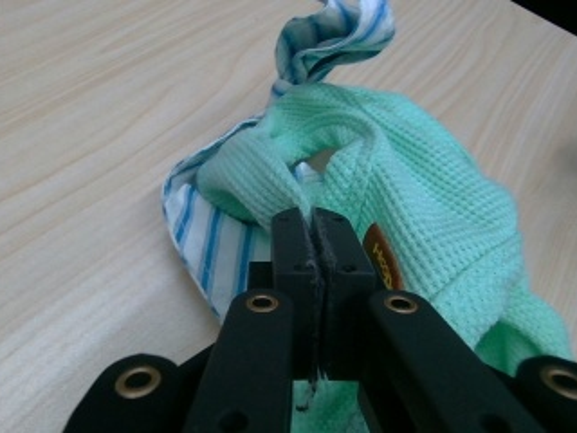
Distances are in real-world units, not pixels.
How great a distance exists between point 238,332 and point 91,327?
108 millimetres

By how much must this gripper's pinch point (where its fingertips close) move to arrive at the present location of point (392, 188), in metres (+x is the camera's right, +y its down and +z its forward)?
(0.029, -0.017, 0.016)

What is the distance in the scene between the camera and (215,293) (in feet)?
0.504

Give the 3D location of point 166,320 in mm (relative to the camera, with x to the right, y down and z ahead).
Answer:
(-48, 41, 153)

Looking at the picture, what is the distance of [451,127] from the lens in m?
0.247

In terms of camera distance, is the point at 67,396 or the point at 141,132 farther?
the point at 141,132

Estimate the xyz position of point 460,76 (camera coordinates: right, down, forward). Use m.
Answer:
(0.120, -0.098, 0.277)

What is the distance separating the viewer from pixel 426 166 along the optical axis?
6.13 inches

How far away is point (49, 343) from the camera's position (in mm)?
140

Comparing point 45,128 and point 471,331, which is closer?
point 471,331

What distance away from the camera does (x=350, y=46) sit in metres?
0.153

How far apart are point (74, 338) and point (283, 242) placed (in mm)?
102

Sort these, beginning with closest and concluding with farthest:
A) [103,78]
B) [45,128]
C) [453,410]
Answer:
[453,410], [45,128], [103,78]

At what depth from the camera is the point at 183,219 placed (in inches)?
6.55

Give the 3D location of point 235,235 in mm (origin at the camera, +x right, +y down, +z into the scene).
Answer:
(-23, 8, 168)

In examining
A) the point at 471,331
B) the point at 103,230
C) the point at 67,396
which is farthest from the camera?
the point at 103,230

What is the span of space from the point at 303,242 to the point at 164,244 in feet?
0.316

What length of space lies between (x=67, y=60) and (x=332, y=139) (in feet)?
0.525

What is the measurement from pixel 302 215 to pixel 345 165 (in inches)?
1.49

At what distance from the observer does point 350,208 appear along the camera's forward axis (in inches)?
5.42

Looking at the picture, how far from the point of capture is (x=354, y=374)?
8.1cm

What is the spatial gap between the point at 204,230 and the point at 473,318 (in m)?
0.107

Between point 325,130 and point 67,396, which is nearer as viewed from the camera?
point 67,396

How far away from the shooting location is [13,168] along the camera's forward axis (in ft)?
0.567

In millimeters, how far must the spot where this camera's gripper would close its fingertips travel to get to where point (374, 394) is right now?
50

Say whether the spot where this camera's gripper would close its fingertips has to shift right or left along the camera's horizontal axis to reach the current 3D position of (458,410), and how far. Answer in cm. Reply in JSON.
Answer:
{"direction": "right", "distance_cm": 1.7}

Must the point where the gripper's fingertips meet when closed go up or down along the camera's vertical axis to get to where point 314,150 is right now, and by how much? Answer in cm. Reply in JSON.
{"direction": "up", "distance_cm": 3.6}
